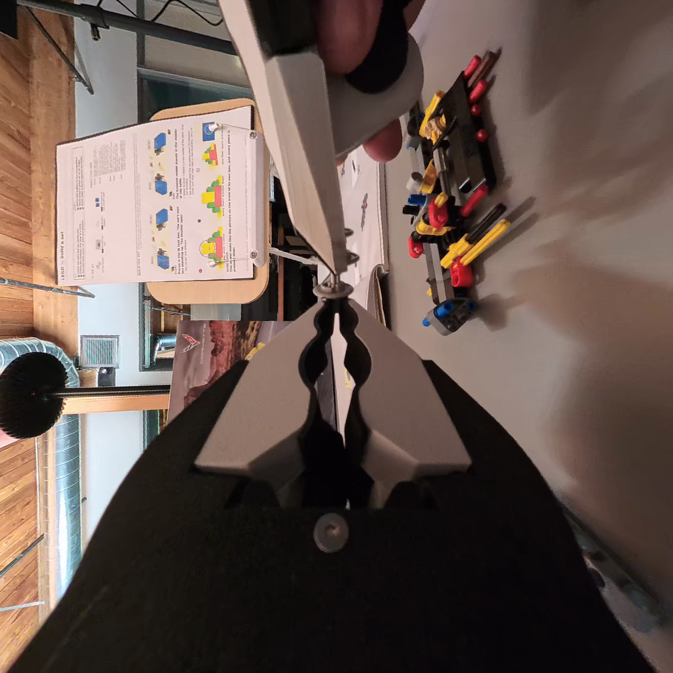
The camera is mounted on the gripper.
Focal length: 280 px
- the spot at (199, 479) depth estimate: 0.06 m
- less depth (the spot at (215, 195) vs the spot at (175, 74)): the spot at (215, 195)
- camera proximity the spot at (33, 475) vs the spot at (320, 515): the spot at (320, 515)
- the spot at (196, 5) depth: 3.60 m
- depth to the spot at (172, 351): 4.34 m
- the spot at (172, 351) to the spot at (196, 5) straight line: 4.57 m
